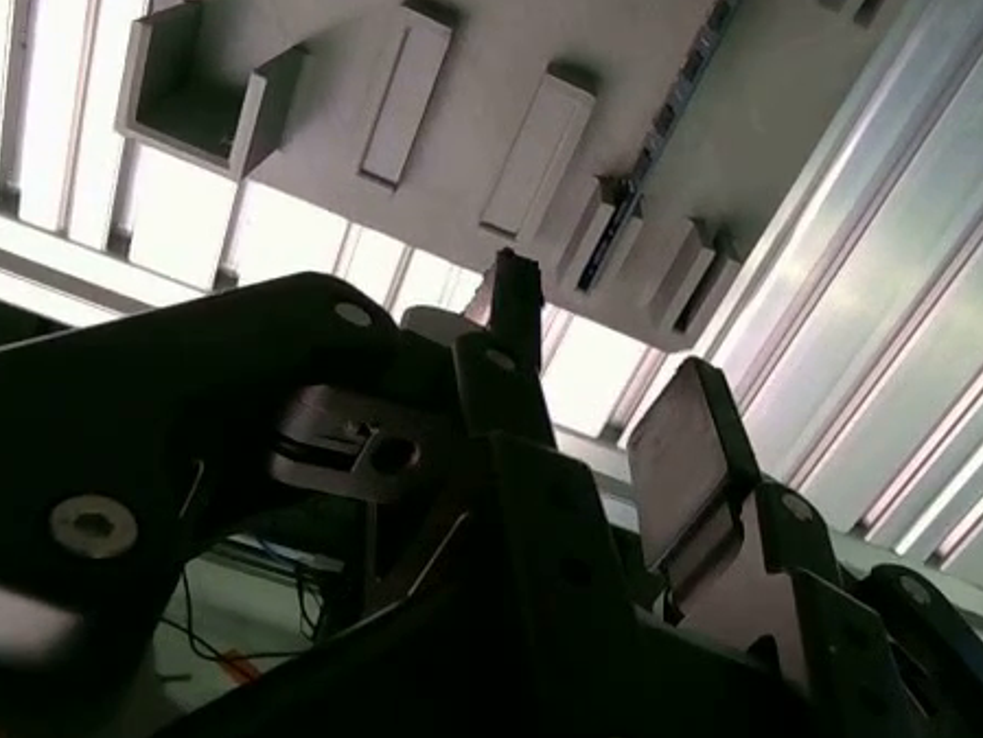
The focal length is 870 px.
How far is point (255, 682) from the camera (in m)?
0.067
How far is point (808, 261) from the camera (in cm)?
30.7
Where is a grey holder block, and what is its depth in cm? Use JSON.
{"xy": [220, 128], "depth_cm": 26.7}
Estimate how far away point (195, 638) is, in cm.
143.1
